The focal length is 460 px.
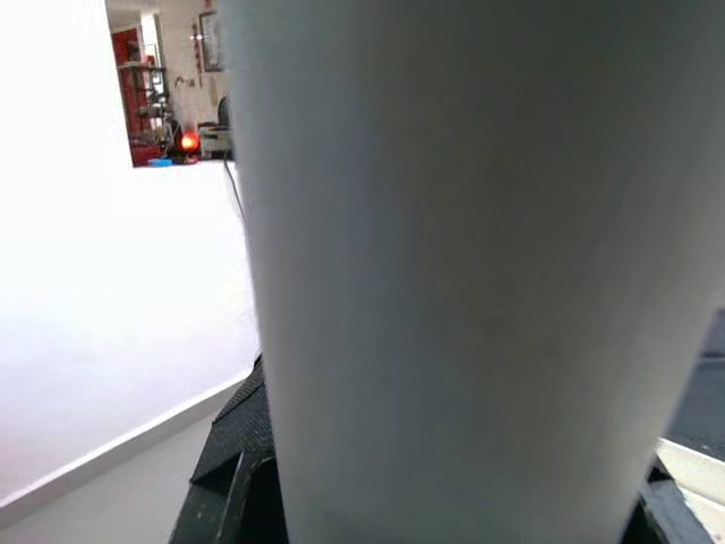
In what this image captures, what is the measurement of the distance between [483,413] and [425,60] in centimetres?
3.8

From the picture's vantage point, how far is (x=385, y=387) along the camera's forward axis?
5.3cm

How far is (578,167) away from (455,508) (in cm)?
4.4

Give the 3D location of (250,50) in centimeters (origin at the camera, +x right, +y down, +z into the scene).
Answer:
(-1.2, -2.3, 4.8)

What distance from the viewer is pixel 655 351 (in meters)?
0.052

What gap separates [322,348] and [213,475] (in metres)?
0.030

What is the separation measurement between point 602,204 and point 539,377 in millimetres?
20

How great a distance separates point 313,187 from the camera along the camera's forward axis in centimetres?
4.8

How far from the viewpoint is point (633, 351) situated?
51 millimetres

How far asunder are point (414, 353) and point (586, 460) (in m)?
0.026

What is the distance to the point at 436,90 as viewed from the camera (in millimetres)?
44

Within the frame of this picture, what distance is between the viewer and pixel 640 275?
0.156 ft

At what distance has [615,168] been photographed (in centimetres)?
4.4

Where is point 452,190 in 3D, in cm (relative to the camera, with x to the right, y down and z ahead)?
(0.9, -0.7, 4.5)

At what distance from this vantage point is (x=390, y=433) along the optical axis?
0.055 m

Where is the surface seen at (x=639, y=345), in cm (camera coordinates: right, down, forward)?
(3.0, 0.9, 5.0)

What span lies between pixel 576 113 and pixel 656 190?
1.2cm

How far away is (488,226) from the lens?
46mm
